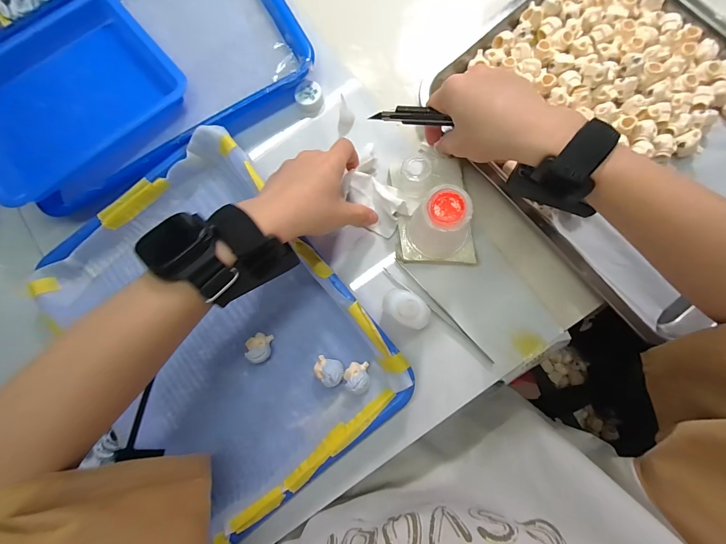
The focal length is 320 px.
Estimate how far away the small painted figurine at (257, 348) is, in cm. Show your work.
Opposite edges: (259, 332), (259, 364)
Real size ≈ 3.0 cm
Size in the image = 364 − 332 = 32 px
Depth = focal length × real size / size in the image = 320 × 3.0 / 32 = 30.0 cm
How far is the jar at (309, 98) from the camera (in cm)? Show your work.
Opposite edges: (308, 79), (308, 116)
Real size ≈ 4.0 cm
Size in the image = 116 − 79 = 37 px
Depth = focal length × real size / size in the image = 320 × 4.0 / 37 = 34.6 cm
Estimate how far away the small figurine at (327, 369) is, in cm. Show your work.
Opposite edges: (313, 368), (342, 378)
Real size ≈ 2.9 cm
Size in the image = √((342 − 313)² + (378 − 368)²) = 31 px
Depth = focal length × real size / size in the image = 320 × 2.9 / 31 = 29.9 cm
